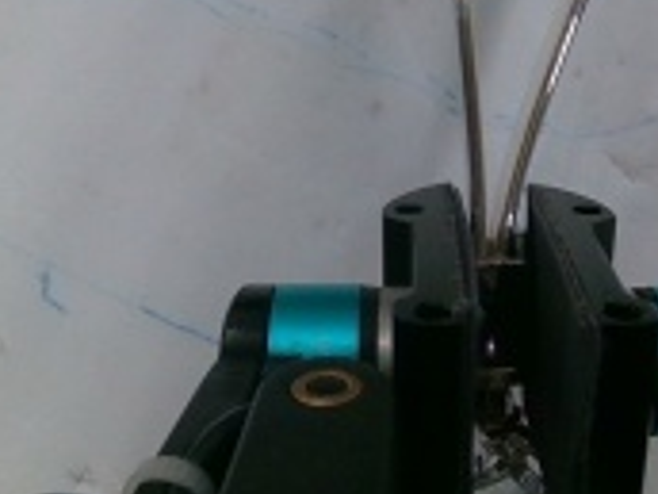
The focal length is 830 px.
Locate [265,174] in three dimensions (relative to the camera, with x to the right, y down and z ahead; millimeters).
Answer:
(-10, -13, 144)

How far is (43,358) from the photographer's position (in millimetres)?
155

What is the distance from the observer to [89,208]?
152mm

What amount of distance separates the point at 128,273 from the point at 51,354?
21 mm

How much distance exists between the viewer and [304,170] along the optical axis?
0.469 feet

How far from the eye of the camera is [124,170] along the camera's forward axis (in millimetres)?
150

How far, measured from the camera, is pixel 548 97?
0.436ft

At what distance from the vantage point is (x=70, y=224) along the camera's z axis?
0.153 metres

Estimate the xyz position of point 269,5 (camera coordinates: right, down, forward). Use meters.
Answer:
(-0.010, -0.042, 0.143)

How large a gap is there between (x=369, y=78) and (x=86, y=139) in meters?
0.052

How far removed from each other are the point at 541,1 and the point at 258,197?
58 millimetres

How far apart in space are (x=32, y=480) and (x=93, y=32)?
0.081 m

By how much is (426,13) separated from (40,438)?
0.102m

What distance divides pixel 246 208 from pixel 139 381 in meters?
0.036

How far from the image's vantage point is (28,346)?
15.6 cm

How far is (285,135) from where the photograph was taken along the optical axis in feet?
0.470

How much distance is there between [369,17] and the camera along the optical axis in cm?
13.9

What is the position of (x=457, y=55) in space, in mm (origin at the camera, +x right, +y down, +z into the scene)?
(22, -32, 136)
